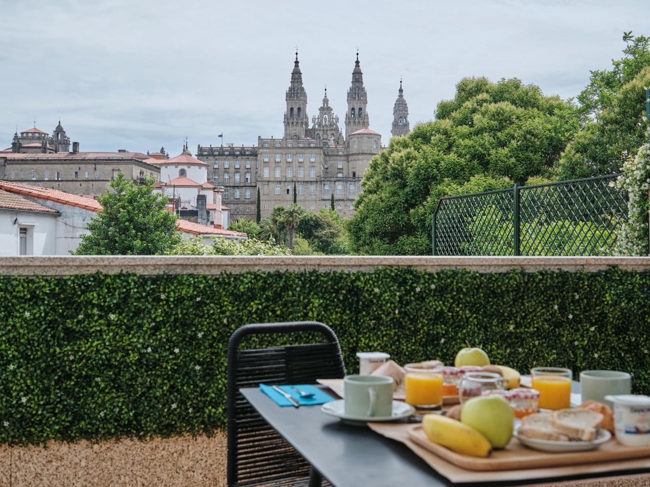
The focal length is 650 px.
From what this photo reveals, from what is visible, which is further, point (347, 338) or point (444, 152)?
point (444, 152)

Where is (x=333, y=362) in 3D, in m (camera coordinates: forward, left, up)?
(2.96, -0.04, -0.54)

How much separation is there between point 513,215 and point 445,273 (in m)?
3.25

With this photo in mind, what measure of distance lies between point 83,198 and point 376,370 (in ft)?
148

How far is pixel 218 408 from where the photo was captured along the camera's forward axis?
3.97 metres

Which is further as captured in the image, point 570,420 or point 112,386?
point 112,386

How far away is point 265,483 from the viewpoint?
2.79 metres

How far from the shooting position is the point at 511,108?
24.8 metres

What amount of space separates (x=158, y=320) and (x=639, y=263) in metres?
3.35

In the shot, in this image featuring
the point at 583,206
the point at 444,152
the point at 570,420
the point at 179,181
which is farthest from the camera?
the point at 179,181

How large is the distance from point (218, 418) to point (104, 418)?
663 mm

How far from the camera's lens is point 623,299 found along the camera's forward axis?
451cm

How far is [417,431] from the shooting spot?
1.67 metres

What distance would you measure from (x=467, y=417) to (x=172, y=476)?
114 inches

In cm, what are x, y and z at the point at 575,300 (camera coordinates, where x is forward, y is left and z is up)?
(446, -173, -39)

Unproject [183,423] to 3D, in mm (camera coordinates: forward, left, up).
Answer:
(3938, 855, -1090)

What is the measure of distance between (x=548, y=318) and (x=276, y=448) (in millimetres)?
2384

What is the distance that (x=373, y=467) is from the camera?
1502mm

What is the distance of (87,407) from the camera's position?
3.83 metres

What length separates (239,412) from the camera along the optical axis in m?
2.80

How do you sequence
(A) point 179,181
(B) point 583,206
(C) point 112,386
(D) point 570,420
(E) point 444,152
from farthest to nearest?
(A) point 179,181 → (E) point 444,152 → (B) point 583,206 → (C) point 112,386 → (D) point 570,420

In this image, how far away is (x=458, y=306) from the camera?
431cm
